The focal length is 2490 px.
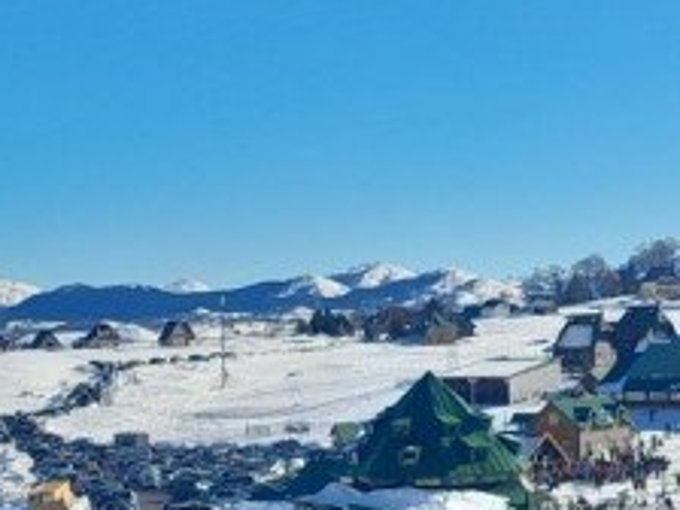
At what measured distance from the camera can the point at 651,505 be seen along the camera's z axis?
258 feet

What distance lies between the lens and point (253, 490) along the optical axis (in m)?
79.9

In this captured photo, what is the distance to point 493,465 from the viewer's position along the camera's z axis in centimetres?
5966

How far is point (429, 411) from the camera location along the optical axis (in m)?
60.5
